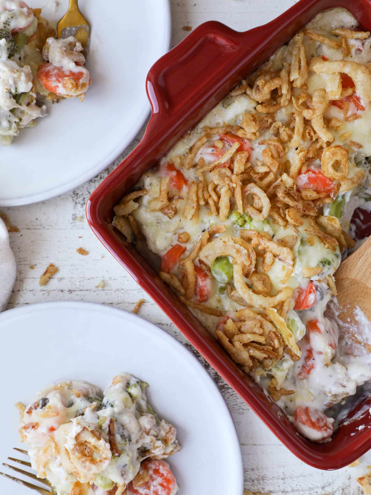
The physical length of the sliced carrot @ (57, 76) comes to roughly 1.4 in.
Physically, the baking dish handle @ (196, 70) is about 3.7 in in length.
